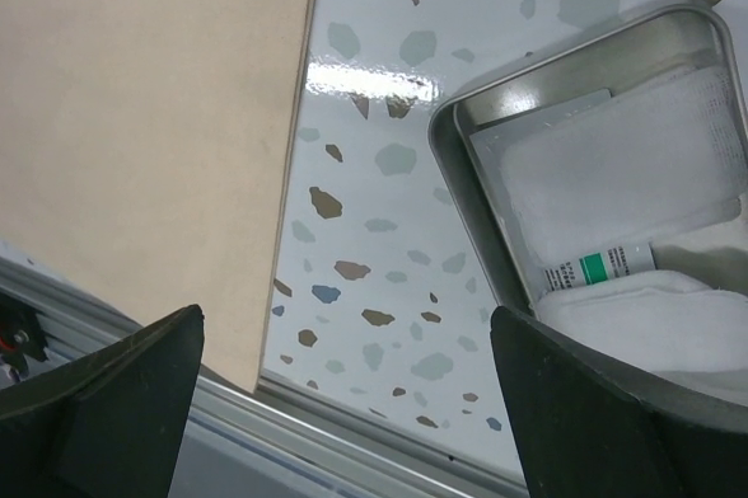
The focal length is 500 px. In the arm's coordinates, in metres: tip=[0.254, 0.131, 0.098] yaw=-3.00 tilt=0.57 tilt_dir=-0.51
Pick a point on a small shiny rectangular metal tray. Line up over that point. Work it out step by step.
Small shiny rectangular metal tray: at (616, 59)
Spot straight below the gripper: (442, 202)
Error right in the image ≈ 0.055 m
Error up in the image ≈ 0.064 m
Image right, in the arm's axes = (cos(yaw), sin(yaw)) = (cos(-3.00), sin(-3.00)) = (-0.990, -0.141)
Image up, in the arm's axes = (-sin(yaw), cos(yaw)) = (0.141, -0.990)
Move = error right * image right + error up * image up = 0.055 * (-0.990, -0.141) + 0.064 * (0.141, -0.990) = (-0.045, -0.071) m
Target = tip + move = (0.254, 0.131) + (-0.045, -0.071) = (0.209, 0.060) m
Distance to move = sqrt((-0.045)^2 + (-0.071)^2) = 0.084 m
Lined up already (within 0.02 m)? 0.084 >= 0.02, so no
